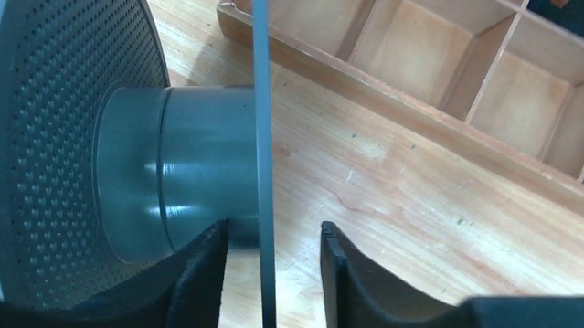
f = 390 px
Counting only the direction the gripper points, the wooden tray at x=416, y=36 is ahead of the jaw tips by 19.1 centimeters.
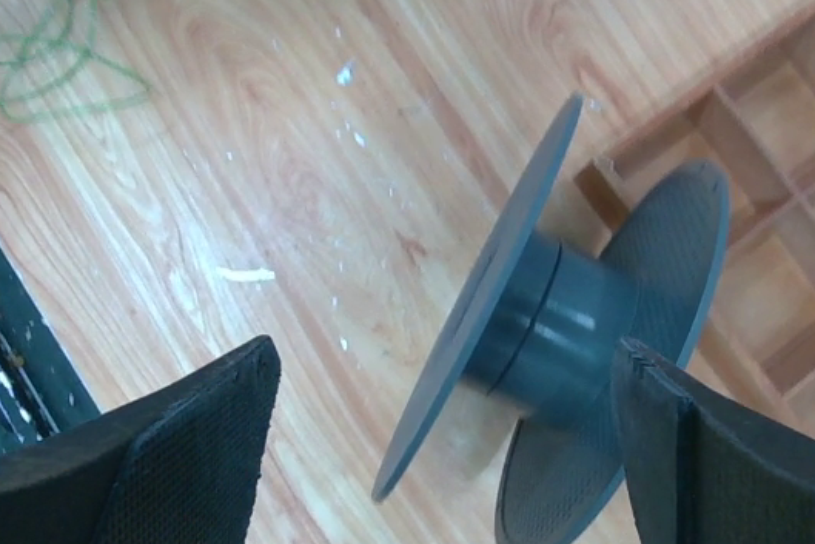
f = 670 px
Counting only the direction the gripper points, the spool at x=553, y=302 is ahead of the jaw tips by 8.6 centimeters.
